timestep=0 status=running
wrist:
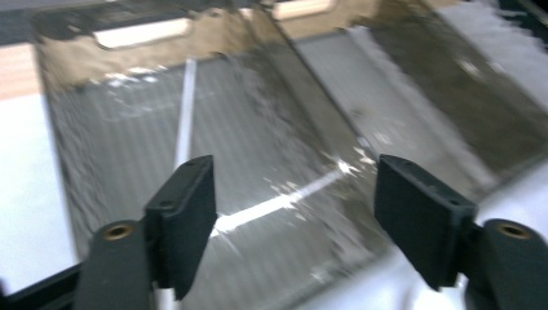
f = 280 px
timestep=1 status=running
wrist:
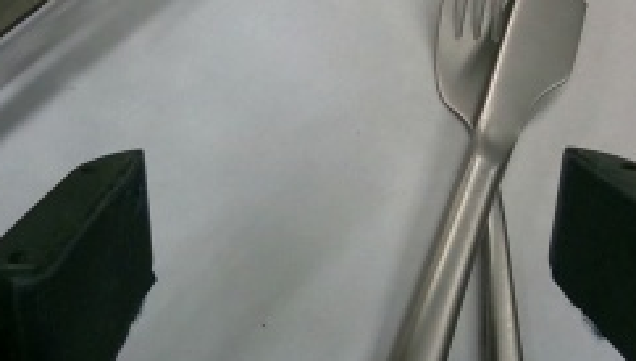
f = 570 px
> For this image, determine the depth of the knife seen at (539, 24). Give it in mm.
Approximately 162 mm
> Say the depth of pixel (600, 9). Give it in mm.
Approximately 180 mm
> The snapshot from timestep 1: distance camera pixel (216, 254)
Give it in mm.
Approximately 151 mm
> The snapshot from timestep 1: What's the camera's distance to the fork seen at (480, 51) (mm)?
Approximately 168 mm
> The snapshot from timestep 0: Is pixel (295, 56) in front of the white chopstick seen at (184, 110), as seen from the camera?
Yes
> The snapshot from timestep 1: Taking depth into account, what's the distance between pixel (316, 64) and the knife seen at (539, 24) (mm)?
Approximately 65 mm
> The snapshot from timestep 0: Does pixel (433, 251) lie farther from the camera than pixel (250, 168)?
No
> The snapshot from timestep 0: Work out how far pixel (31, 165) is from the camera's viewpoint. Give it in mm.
Approximately 224 mm
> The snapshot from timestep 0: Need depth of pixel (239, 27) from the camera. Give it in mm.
Approximately 256 mm
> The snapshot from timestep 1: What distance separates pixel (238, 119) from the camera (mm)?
Approximately 159 mm
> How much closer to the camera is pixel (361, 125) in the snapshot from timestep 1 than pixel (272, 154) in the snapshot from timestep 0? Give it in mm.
102 mm
